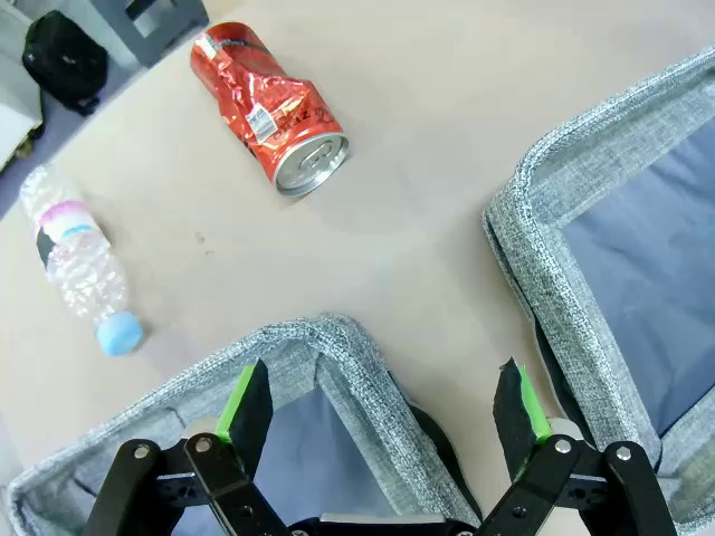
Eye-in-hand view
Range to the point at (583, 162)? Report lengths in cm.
21.9 centimeters
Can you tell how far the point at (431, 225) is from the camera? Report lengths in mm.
240 millimeters
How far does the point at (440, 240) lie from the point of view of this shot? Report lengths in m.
0.238 meters
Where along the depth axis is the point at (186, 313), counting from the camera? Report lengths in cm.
25.8 centimeters
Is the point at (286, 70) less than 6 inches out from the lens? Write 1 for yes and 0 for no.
0
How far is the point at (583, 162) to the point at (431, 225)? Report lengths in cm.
10.6 centimeters
